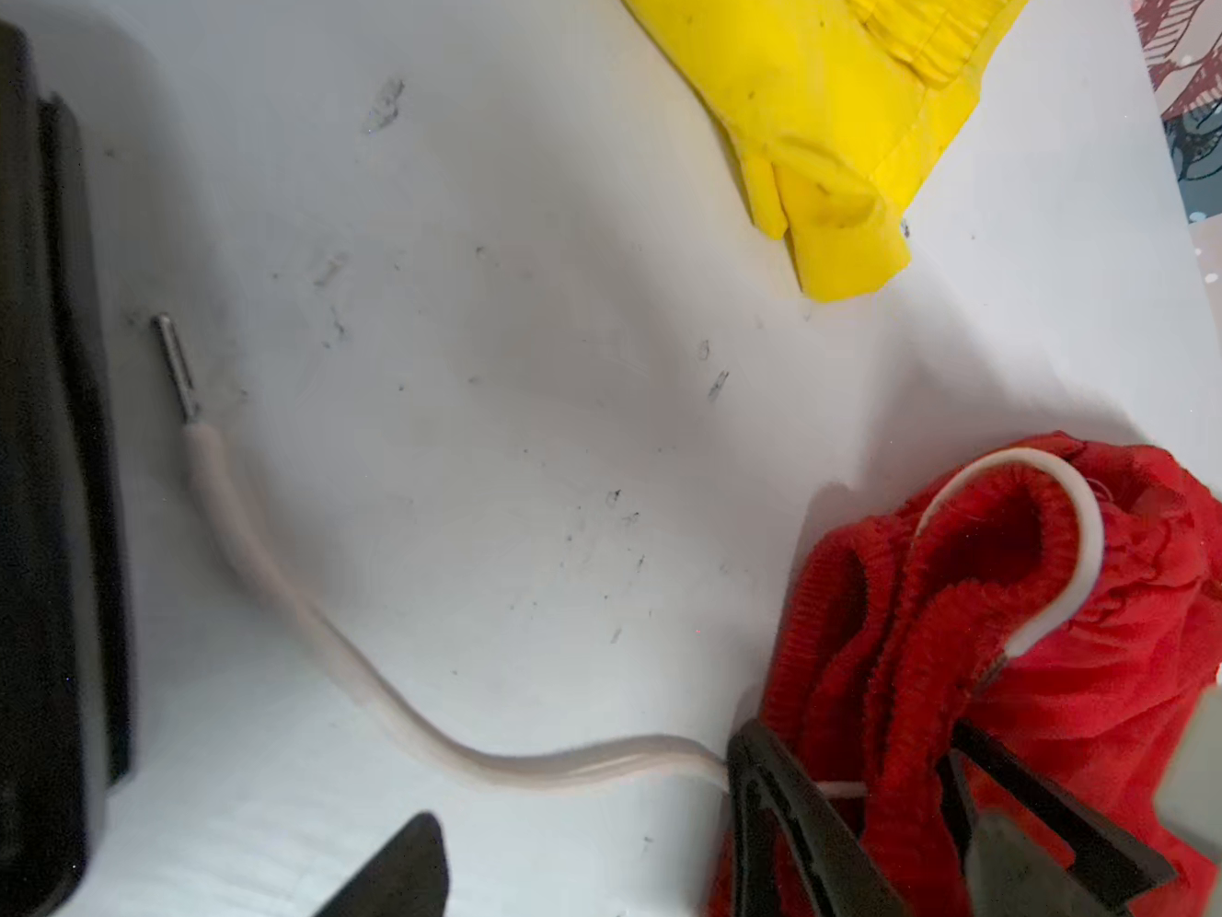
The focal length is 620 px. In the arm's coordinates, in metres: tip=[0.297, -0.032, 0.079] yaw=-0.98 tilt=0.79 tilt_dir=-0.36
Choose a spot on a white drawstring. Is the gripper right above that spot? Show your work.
White drawstring: pixel (256, 558)
Going straight down, the gripper lands at: (511, 706)
Gap right in the picture ≈ -0.048 m
Gap up in the picture ≈ 0.037 m
Picture right, in the arm's axes = (cos(yaw), sin(yaw)) = (cos(-0.98), sin(-0.98)) = (0.557, -0.830)
Picture up, in the arm's axes = (-sin(yaw), cos(yaw)) = (0.830, 0.557)
Move = gap right × picture right + gap up × picture up = -0.048 × (0.557, -0.830) + 0.037 × (0.830, 0.557) = (0.004, 0.060) m
New position = tip + move = (0.297, -0.032) + (0.004, 0.060) = (0.301, 0.028) m
Length of the move = √(0.004² + 0.060²) = 0.060 m
Lined up (within 0.02 m)? 0.060 ≥ 0.02, so no
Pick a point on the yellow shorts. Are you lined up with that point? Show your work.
Yellow shorts: pixel (819, 89)
Going straight down, the gripper lands at: (511, 706)
Gap right in the picture ≈ 0.076 m
Gap up in the picture ≈ 0.148 m
Picture right, in the arm's axes = (cos(yaw), sin(yaw)) = (cos(-0.98), sin(-0.98)) = (0.557, -0.830)
Picture up, in the arm's axes = (-sin(yaw), cos(yaw)) = (0.830, 0.557)
Move = gap right × picture right + gap up × picture up = 0.076 × (0.557, -0.830) + 0.148 × (0.830, 0.557) = (0.165, 0.019) m
New position = tip + move = (0.297, -0.032) + (0.165, 0.019) = (0.462, -0.013) m
Length of the move = √(0.165² + 0.019²) = 0.166 m
Lined up (within 0.02 m)? 0.166 ≥ 0.02, so no
